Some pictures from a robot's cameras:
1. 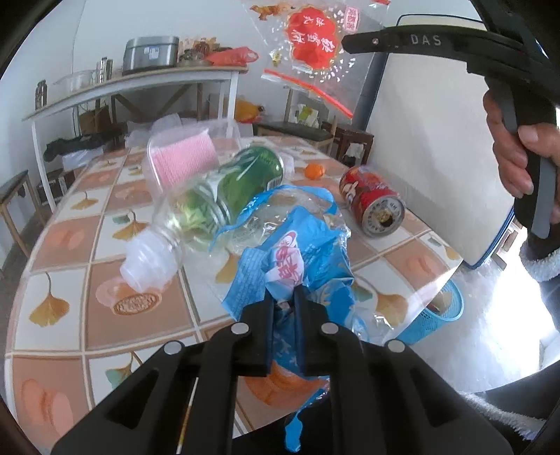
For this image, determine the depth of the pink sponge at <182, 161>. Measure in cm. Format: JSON {"estimate_cm": 19.4}
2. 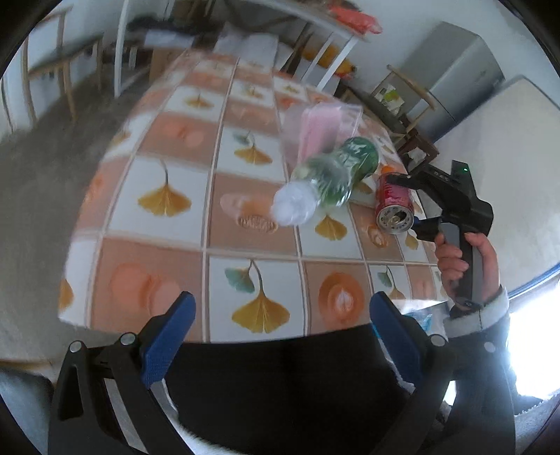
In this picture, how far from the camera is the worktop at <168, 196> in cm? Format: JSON {"estimate_cm": 18.7}
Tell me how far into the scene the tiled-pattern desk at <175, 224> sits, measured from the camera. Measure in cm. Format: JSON {"estimate_cm": 17.9}
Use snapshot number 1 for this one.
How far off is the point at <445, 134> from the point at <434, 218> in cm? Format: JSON {"estimate_cm": 60.0}
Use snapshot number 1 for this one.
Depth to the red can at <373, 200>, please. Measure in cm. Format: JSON {"estimate_cm": 21.5}
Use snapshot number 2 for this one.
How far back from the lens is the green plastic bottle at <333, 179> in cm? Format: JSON {"estimate_cm": 21.6}
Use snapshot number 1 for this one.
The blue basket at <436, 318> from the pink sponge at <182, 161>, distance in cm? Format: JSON {"estimate_cm": 71.8}
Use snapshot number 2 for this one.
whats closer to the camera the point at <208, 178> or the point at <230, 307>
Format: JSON {"estimate": "point at <230, 307>"}
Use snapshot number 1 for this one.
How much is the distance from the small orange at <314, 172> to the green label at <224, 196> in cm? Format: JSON {"estimate_cm": 24.7}
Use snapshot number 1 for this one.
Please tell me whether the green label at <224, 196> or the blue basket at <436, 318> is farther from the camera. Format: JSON {"estimate": "blue basket"}
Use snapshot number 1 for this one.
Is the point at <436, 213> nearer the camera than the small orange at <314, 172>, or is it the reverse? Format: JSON {"estimate": "small orange at <314, 172>"}
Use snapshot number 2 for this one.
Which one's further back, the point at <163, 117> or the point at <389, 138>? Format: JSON {"estimate": "point at <389, 138>"}
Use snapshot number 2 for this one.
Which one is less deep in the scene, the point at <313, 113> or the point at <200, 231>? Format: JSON {"estimate": "point at <200, 231>"}
